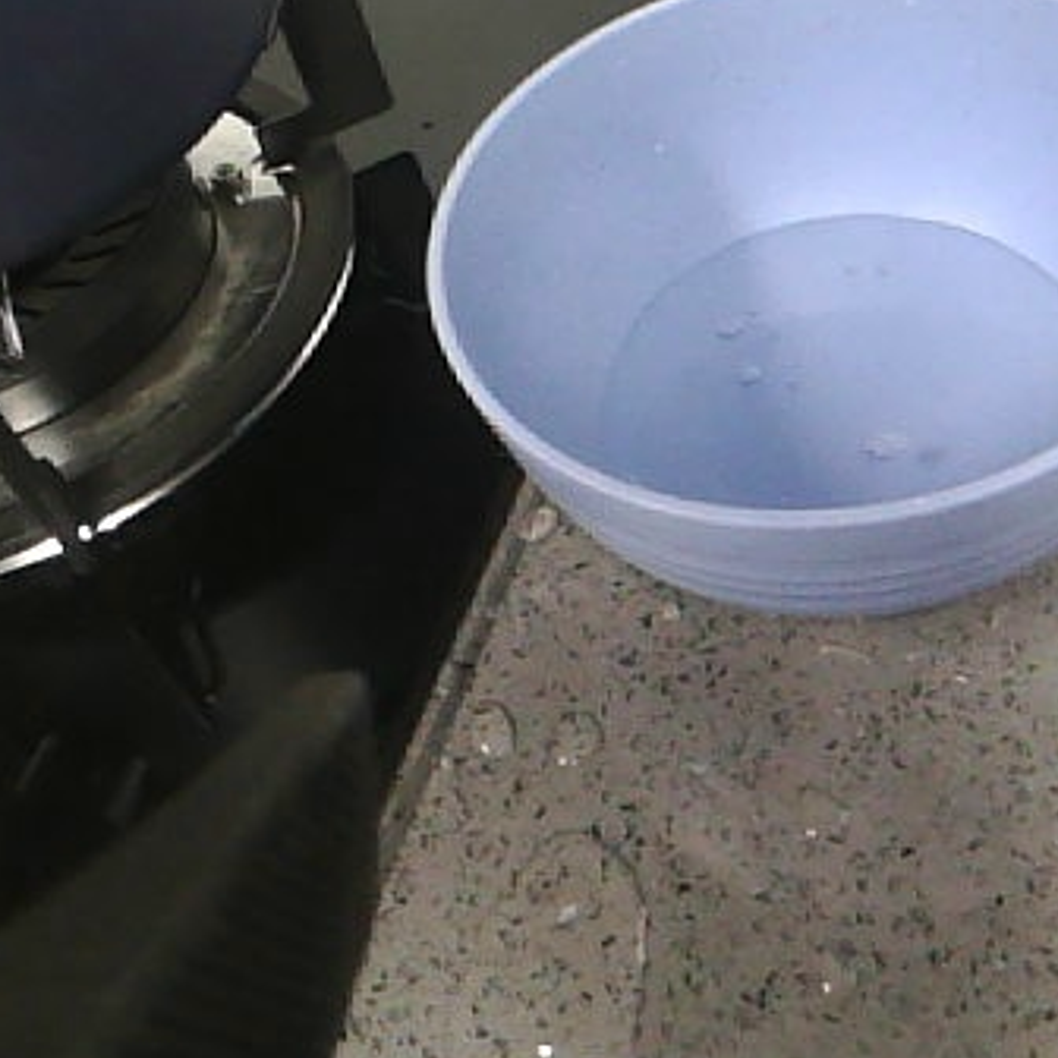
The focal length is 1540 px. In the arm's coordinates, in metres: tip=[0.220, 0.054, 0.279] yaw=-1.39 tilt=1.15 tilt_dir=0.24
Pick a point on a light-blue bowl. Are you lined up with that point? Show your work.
Light-blue bowl: at (842, 278)
Where the gripper would land if it went straight down: below the image
Gap right in the image ≈ 0.006 m
Gap up in the image ≈ 0.195 m
Image right, in the arm's axes = (cos(yaw), sin(yaw)) = (cos(-1.39), sin(-1.39)) = (0.180, -0.984)
Image up, in the arm's axes = (-sin(yaw), cos(yaw)) = (0.984, 0.180)
Move = gap right × image right + gap up × image up = 0.006 × (0.180, -0.984) + 0.195 × (0.984, 0.180) = (0.193, 0.029) m
Goal = tip + move = (0.220, 0.054) + (0.193, 0.029) = (0.413, 0.083) m
Distance to move = √(0.193² + 0.029²) = 0.195 m
Lined up (within 0.02 m)? 0.195 ≥ 0.02, so no
